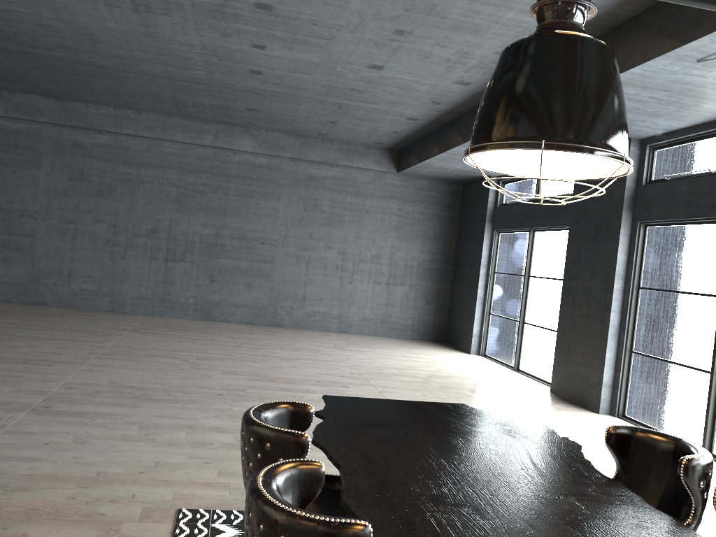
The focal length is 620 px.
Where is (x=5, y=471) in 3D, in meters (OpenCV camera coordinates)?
(-2.44, 1.45, 4.29)

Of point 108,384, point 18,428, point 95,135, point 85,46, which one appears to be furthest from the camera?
point 95,135

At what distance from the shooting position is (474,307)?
13.3 m

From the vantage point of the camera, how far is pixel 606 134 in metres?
2.10

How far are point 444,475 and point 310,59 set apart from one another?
6928 millimetres

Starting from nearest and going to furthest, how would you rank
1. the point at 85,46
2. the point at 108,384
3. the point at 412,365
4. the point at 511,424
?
the point at 511,424 → the point at 108,384 → the point at 85,46 → the point at 412,365

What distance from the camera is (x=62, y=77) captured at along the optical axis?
36.1 ft

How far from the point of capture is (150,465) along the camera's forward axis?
472 centimetres

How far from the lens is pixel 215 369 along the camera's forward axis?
8557mm

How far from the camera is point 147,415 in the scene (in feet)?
19.7

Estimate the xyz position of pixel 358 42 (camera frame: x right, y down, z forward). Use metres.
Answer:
(0.00, -2.65, 7.47)

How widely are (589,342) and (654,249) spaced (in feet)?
5.28

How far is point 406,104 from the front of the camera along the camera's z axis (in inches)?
398

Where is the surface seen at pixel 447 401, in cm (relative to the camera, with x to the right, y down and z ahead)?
(118, 184, 820)

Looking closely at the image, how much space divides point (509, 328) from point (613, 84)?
10.4m

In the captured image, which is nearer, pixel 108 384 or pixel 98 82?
pixel 108 384

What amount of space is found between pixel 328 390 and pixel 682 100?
17.5 feet

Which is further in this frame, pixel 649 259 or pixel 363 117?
pixel 363 117

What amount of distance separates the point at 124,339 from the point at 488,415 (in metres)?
7.99

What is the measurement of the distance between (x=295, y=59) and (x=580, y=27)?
6.62m

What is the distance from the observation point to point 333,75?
894cm

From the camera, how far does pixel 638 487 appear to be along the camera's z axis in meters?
2.87

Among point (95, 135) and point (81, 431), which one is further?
point (95, 135)
